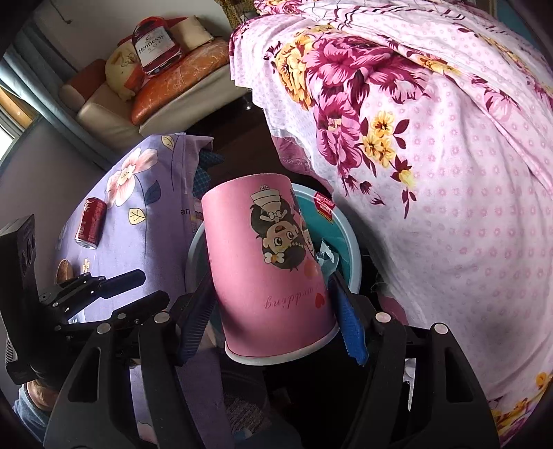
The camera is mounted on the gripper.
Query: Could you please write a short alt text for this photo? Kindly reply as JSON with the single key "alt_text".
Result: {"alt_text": "A black gripper seen from above in a bedroom, with a pink container decorated with a cartoon face between its jaws and floral fabrics on both sides."}
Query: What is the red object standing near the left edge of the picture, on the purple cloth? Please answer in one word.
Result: Can
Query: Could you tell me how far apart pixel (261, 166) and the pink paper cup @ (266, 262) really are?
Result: 900 mm
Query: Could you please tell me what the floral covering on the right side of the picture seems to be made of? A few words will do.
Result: Fabric, perhaps cotton
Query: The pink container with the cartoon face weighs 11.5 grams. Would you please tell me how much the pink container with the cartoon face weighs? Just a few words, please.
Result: 11.5 grams
